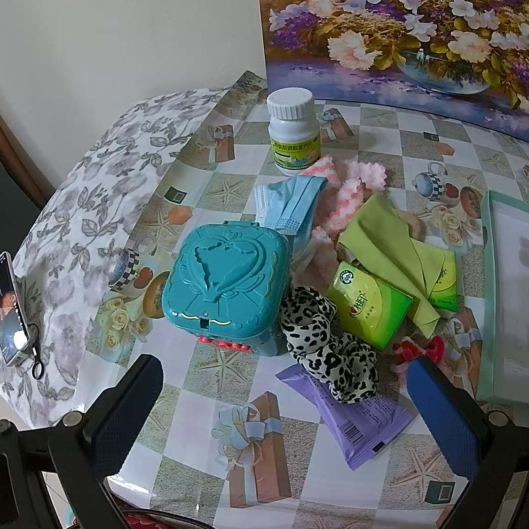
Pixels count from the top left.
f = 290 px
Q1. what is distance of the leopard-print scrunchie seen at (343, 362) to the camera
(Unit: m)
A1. 0.176 metres

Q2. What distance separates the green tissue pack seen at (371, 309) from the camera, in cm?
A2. 21.1 centimetres

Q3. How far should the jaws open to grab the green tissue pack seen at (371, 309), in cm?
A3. 6.2 centimetres

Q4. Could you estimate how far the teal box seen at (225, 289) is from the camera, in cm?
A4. 17.9 centimetres

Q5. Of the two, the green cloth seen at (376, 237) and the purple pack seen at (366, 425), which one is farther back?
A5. the green cloth

